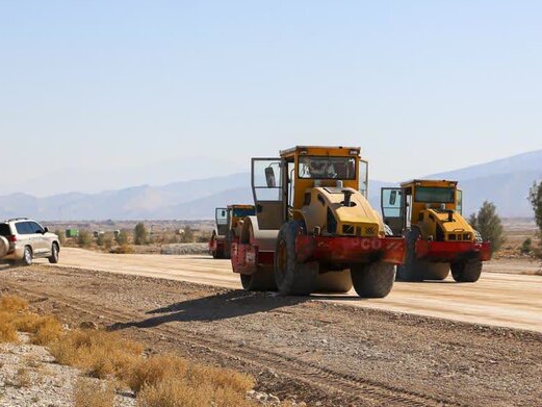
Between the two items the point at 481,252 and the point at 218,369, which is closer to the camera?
the point at 218,369

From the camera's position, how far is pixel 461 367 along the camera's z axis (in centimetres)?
1278

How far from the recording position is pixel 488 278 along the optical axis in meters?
33.9

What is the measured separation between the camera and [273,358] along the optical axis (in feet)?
46.7

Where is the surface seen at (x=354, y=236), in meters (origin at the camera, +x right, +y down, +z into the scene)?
(1.80, 0.72, 21.10)

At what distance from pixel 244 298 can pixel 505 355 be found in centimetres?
982

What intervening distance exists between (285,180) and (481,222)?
5344cm

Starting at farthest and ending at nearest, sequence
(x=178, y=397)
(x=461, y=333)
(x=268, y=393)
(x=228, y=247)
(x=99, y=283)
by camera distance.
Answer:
(x=228, y=247) > (x=99, y=283) > (x=461, y=333) > (x=268, y=393) > (x=178, y=397)

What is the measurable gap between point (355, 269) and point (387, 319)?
16.8 feet

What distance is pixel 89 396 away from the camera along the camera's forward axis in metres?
9.29

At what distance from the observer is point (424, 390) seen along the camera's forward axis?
37.5ft

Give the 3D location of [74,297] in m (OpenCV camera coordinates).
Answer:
(-5.03, 2.40, 24.89)

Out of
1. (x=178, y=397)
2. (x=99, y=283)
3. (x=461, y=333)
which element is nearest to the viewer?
(x=178, y=397)

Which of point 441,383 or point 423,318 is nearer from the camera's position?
point 441,383

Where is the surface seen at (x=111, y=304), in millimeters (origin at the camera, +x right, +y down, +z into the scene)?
(-3750, 2378, 22924)

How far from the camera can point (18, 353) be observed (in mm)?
13637

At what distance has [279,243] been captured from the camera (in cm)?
2213

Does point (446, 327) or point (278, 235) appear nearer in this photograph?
point (446, 327)

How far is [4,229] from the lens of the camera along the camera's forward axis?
118 ft

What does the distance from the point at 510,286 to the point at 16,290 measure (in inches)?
547

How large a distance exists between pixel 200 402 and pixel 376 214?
13.2 metres

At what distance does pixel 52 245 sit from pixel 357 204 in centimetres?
2151

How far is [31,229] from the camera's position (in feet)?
125
